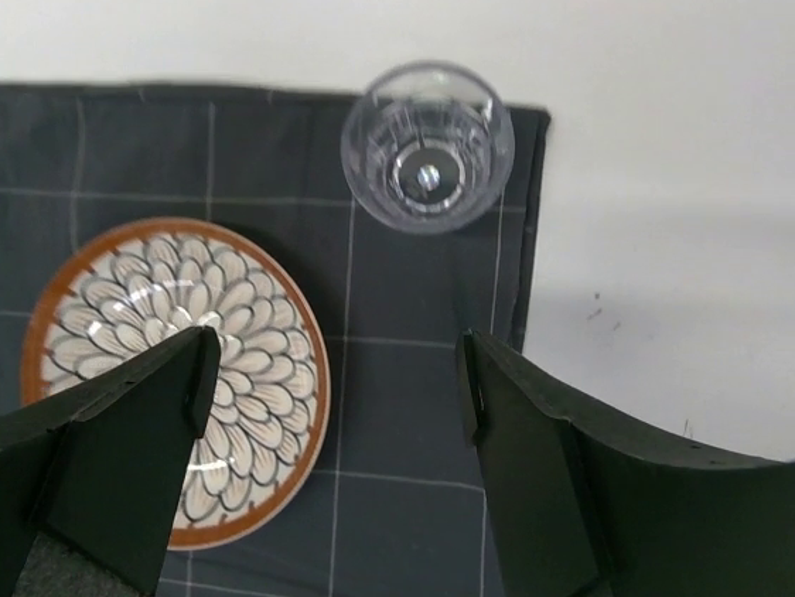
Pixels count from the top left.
How far must the jaws travel forward to reach the level of the plate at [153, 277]?
[A] 15.3 centimeters
[B] 8.0 centimeters
=> [A]
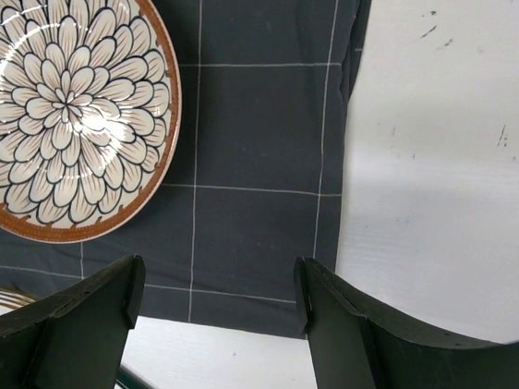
How far must the jaws travel forward to reach the level of the plate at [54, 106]?
[A] 9.2 centimeters
[B] 16.6 centimeters
=> [B]
